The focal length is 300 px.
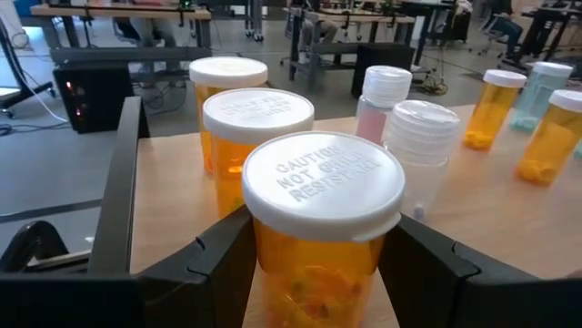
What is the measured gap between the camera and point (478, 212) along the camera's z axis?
0.18 metres

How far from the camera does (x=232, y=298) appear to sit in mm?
71

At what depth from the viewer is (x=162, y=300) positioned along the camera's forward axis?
0.04 meters

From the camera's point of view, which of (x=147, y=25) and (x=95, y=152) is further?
(x=147, y=25)

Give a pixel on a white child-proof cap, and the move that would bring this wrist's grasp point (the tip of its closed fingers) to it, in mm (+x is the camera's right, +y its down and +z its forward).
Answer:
[323,186], offset (-2, -14, -32)

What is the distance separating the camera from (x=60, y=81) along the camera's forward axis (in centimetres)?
220.5

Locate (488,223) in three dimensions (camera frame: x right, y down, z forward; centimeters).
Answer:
(11.3, 3.3, 16.8)

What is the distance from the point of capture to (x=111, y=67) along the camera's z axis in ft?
7.63

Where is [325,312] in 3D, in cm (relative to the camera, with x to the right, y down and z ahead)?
(1.0, 4.4, 8.9)

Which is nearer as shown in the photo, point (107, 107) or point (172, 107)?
point (107, 107)

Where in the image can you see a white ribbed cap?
(420,137)

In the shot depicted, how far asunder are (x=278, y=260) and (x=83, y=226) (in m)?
1.82

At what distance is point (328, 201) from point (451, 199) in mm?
146

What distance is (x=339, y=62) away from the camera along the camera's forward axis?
144.56 inches

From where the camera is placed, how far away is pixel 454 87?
12.791ft

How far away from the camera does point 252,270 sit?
90mm

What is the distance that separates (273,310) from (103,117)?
9.382ft

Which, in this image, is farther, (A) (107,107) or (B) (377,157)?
(A) (107,107)

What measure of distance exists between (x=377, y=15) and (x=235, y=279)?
13.065ft
